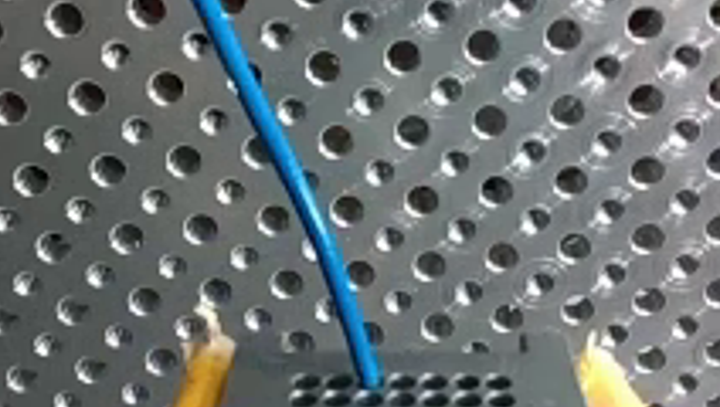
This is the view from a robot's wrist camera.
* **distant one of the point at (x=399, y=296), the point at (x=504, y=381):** The point at (x=399, y=296).
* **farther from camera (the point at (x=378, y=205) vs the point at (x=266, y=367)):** The point at (x=378, y=205).
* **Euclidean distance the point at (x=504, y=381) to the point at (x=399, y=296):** 0.18 m.
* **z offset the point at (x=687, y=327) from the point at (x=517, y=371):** 0.18 m.
